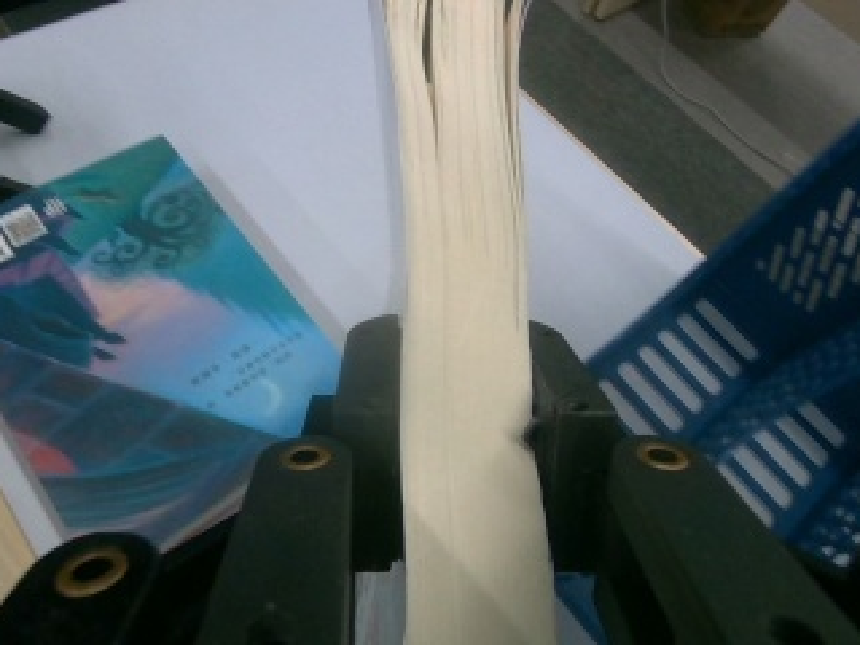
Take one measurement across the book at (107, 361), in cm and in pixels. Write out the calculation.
Physical span ≈ 16.8 cm
Edges: (1, 417), (275, 275)
Apparent span = √((275 − 1)² + (417 − 275)²) = 309 px
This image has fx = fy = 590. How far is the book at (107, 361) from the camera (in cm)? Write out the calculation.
Depth = focal length × physical span / apparent span = 590 × 16.8 / 309 = 32.1 cm
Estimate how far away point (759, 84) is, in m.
1.613
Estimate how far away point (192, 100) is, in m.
0.483
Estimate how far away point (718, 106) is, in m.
1.557
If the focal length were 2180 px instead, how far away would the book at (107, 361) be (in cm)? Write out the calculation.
Depth = focal length × physical span / apparent span = 2180 × 16.8 / 309 = 118.5 cm
